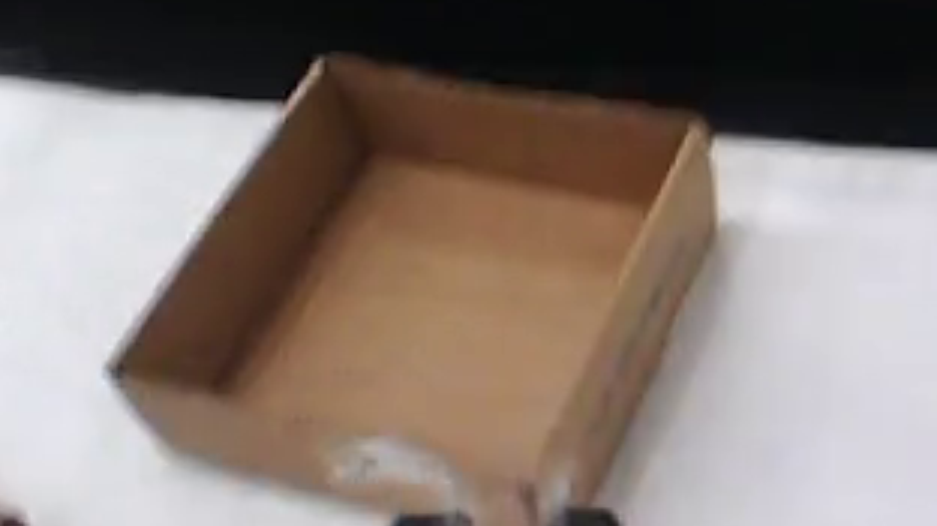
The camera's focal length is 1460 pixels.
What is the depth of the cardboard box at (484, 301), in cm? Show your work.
True size ≈ 16.0 cm
Opposite edges: (207, 220), (662, 353)
Apparent size = √((662 - 207)² + (353 - 220)²) = 474 px
Depth = focal length · true size / apparent size = 1460 · 16.0 / 474 = 49.3 cm
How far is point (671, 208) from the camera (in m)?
0.466
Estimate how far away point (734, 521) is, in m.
0.435
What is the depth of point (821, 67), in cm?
56.4
